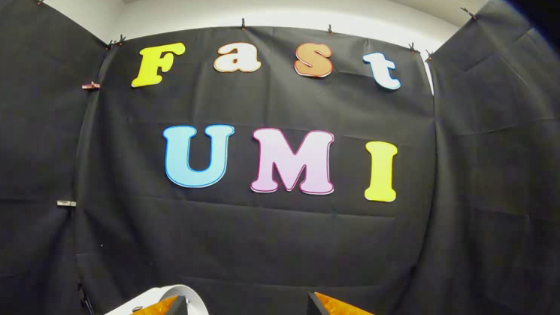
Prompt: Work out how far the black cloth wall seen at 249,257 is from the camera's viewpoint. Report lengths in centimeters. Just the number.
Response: 92.7

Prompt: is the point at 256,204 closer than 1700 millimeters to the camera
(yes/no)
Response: Yes.

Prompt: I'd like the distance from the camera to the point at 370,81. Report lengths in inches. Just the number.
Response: 51.0

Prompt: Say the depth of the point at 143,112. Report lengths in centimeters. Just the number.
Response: 110.7

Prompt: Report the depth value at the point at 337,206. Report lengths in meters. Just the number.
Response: 1.019

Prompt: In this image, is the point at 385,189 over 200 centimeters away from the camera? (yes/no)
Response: No.

